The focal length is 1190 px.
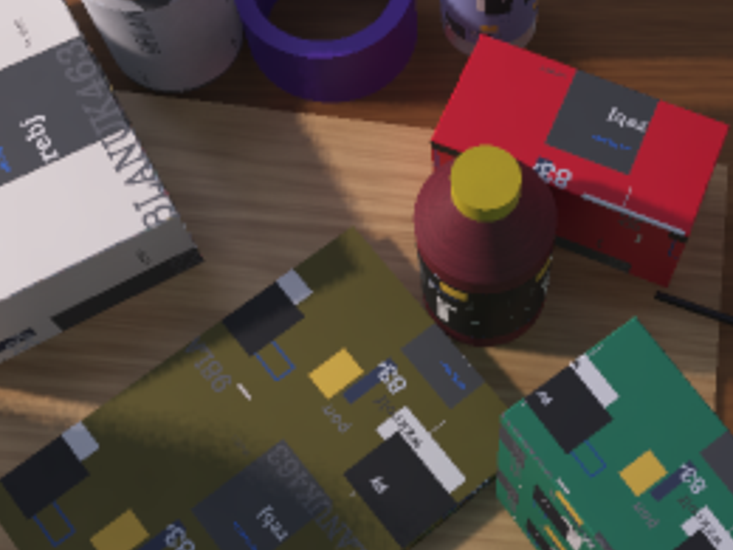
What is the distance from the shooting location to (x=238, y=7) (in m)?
0.649

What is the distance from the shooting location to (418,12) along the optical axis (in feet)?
2.283

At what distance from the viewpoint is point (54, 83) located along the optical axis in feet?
2.043

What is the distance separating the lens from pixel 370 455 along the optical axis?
59.2 cm

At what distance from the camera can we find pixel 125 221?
593mm

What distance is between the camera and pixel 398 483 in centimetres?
58.6

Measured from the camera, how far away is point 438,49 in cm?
68.6

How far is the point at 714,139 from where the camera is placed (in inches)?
22.39
